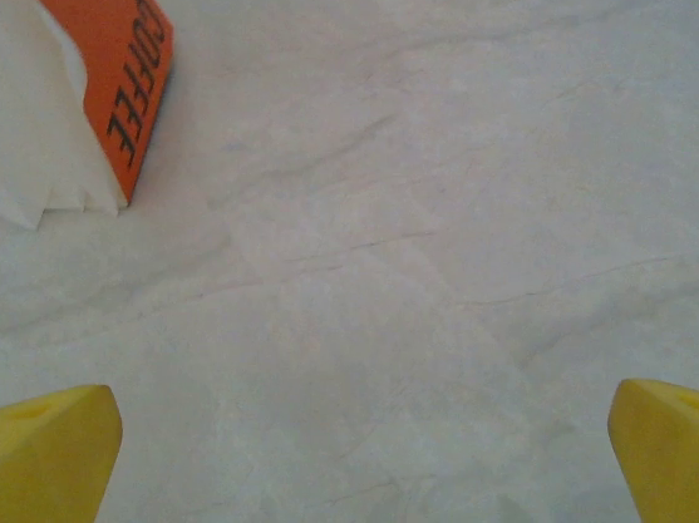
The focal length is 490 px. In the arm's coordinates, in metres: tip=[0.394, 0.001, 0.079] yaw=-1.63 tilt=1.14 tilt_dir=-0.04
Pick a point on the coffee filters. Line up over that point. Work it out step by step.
Coffee filters: at (15, 109)
Going straight down, the gripper lands at: (373, 483)
Offset right in the image ≈ -0.125 m
Offset up in the image ≈ 0.113 m
Image right, in the arm's axes = (cos(yaw), sin(yaw)) = (cos(-1.63), sin(-1.63)) = (-0.059, -0.998)
Image up, in the arm's axes = (-sin(yaw), cos(yaw)) = (0.998, -0.059)
Move = offset right × image right + offset up × image up = -0.125 × (-0.059, -0.998) + 0.113 × (0.998, -0.059) = (0.120, 0.118) m
New position = tip + move = (0.394, 0.001) + (0.120, 0.118) = (0.514, 0.119) m
Length of the move = √(0.120² + 0.118²) = 0.168 m
Already lined up (within 0.02 m)? 0.168 ≥ 0.02, so no
